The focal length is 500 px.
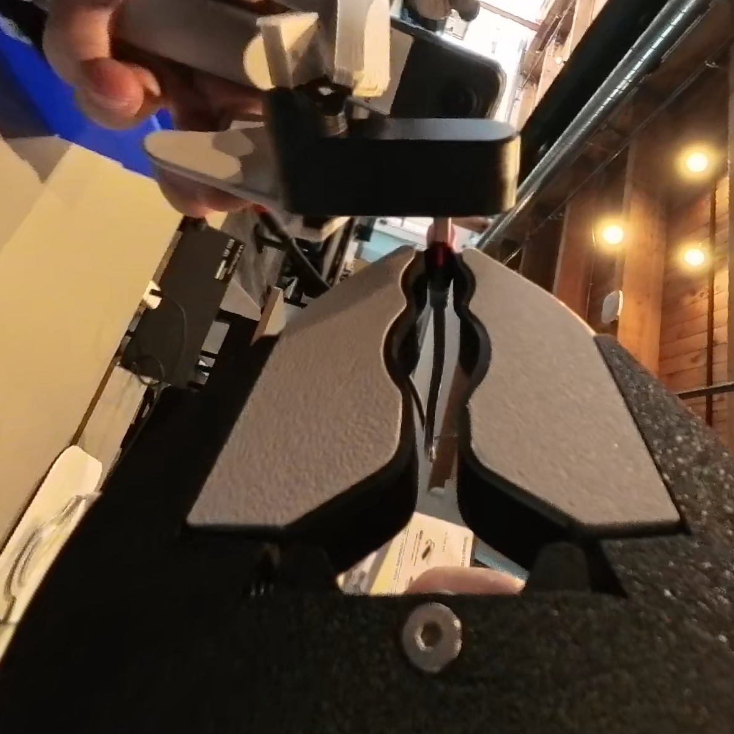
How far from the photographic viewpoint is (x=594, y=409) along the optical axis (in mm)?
77

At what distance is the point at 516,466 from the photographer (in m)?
0.072

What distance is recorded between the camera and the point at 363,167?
0.111 m

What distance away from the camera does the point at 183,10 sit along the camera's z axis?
0.542ft

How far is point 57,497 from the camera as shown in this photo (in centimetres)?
70.1

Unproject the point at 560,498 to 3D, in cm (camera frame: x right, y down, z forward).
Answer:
(2.7, 1.7, 6.7)

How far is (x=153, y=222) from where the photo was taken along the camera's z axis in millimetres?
650

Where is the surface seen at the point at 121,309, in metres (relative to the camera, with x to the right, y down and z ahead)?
(-0.289, -0.083, 0.666)

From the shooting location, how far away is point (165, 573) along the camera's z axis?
6.8 centimetres

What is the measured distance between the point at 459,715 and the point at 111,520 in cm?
4.9

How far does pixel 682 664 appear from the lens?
4.9cm

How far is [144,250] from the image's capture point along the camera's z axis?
66.2 cm

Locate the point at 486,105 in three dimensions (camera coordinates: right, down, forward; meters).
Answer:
(0.060, -0.131, 0.222)

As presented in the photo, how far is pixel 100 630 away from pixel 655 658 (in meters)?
0.058
